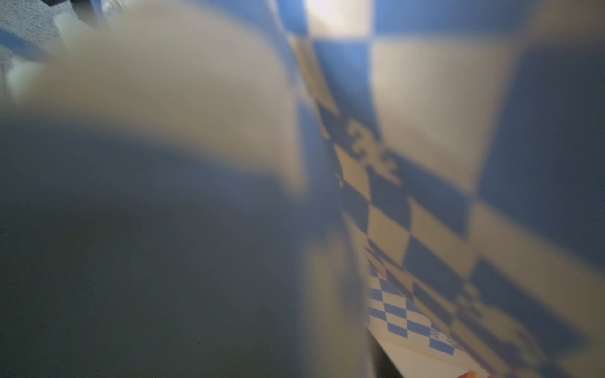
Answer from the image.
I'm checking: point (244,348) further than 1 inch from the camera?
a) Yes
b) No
a
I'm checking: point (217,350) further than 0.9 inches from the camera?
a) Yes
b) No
a
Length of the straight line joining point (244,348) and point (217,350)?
0.3 inches.
